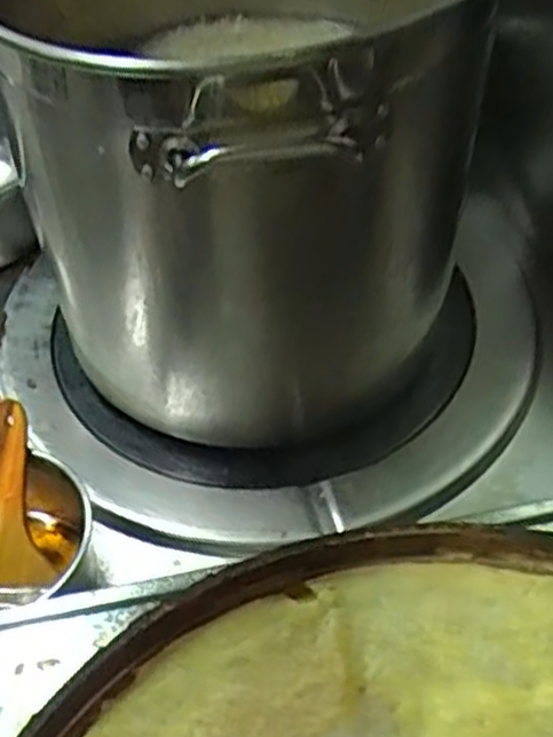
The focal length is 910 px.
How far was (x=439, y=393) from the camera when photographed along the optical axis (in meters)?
0.907

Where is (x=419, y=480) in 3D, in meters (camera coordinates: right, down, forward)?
(0.127, 0.101, 0.822)

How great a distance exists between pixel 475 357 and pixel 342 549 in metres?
0.388

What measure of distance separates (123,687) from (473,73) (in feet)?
1.453

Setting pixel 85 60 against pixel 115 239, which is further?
pixel 115 239

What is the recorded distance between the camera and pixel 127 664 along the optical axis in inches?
20.08

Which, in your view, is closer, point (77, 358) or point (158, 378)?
point (158, 378)

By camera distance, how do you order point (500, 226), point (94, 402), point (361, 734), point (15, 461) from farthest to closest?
point (500, 226), point (94, 402), point (15, 461), point (361, 734)

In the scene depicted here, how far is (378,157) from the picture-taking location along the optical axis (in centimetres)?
64.3

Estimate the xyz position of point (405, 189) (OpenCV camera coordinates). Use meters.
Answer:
(0.094, -0.130, 0.686)

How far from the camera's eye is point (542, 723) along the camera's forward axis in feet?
1.589

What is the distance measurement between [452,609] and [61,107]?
1.335ft

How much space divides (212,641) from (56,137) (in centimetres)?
35.8

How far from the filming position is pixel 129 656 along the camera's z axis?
51.1cm

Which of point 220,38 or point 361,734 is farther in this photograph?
point 220,38

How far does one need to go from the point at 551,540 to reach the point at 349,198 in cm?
28.6

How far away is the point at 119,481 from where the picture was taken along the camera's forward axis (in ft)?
2.648

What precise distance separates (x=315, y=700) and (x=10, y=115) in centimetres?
46.5

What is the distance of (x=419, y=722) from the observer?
483mm

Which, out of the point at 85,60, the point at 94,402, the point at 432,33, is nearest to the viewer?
the point at 85,60

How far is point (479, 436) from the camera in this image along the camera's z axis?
0.825 m

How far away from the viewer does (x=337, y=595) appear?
53.2 cm

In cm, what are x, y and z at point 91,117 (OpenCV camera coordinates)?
(-12.2, -16.5, 60.3)
